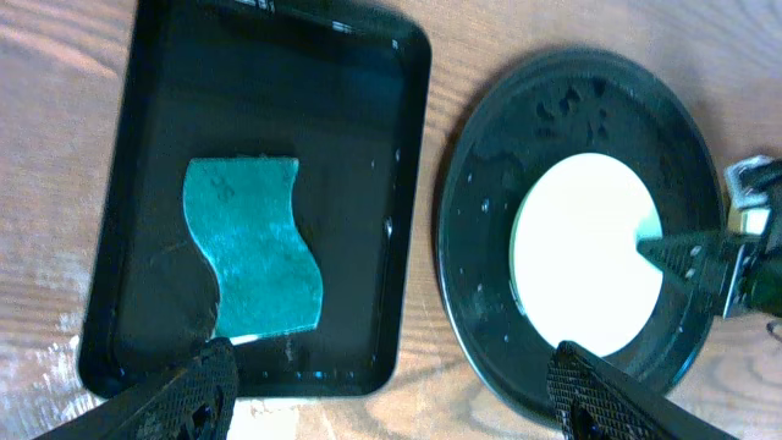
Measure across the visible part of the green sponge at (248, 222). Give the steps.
Physical size ≈ 12.5 cm
Edge pixels: (235, 159), (271, 335)
Size in the image = √((271 − 235)² + (335 − 159)²) = 180 px
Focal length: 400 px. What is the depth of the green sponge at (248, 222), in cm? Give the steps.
Depth = focal length × physical size / size in the image = 400 × 12.5 / 180 = 27.8 cm
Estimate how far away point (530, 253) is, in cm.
35.7
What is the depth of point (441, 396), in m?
0.33
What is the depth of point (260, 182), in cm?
27.7
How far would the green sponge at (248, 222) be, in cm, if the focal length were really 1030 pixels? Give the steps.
Depth = focal length × physical size / size in the image = 1030 × 12.5 / 180 = 71.5 cm
